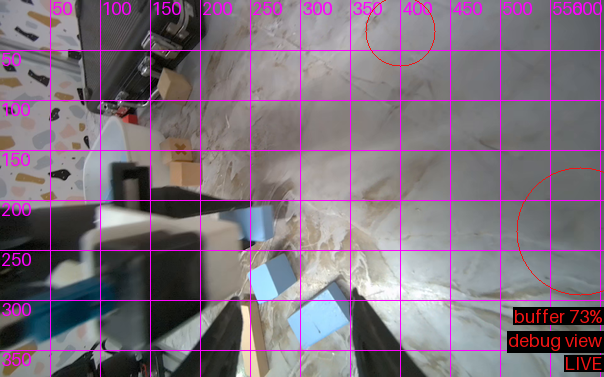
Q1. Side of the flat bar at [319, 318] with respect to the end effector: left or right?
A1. right

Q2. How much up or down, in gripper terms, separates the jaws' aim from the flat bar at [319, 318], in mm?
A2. down: 88 mm

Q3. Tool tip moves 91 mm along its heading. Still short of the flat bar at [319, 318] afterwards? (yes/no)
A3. no

